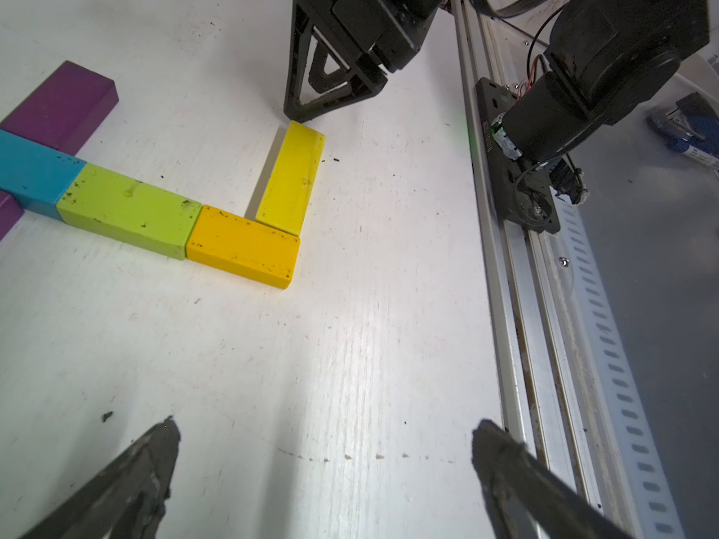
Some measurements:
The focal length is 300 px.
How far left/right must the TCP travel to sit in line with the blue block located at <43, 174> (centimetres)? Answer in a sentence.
Lining my fingers up with the blue block located at <43, 174> takes a sideways move of 14.0 centimetres to the left.
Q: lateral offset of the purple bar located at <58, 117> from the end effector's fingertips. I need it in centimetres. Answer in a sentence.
The horizontal offset in the image from the tool tip to the purple bar located at <58, 117> is 14.8 centimetres to the left.
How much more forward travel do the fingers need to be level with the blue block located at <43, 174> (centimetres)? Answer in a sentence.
In the gripper's forward direction, the gap from the tips to the blue block located at <43, 174> measures 9.1 centimetres.
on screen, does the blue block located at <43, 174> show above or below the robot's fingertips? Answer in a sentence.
The blue block located at <43, 174> appears above the robot's fingertips in the image.
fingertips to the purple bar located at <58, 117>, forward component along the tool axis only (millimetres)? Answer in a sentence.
Only counting the approach direction, the purple bar located at <58, 117> is forward of the fingertip plane by 122 millimetres.
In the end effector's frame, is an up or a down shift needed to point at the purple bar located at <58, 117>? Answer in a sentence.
For pointing at the purple bar located at <58, 117>, the required vertical shift in the gripper frame is up.
